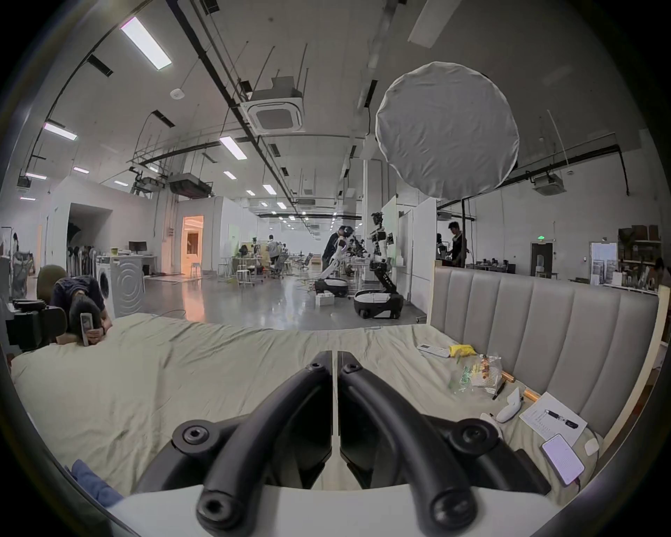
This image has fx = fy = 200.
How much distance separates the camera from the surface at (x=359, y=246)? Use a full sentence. The surface at (x=359, y=246) has a depth from the camera of 2750 mm.
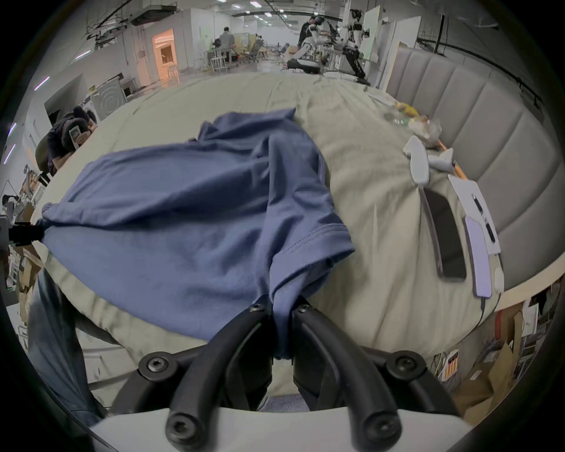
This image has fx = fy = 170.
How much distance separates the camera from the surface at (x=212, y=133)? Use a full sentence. The surface at (x=212, y=133) has a depth from the camera of 244 mm.
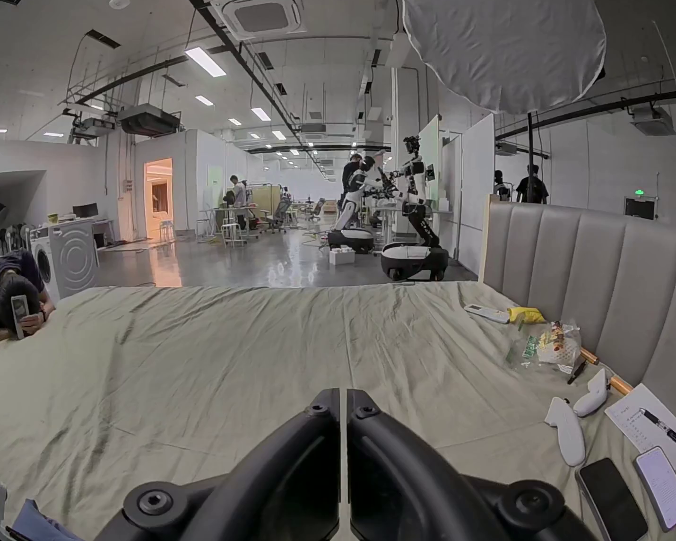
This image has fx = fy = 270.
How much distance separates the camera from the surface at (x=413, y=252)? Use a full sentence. The surface at (x=413, y=252) has a depth from the camera of 2643 mm.
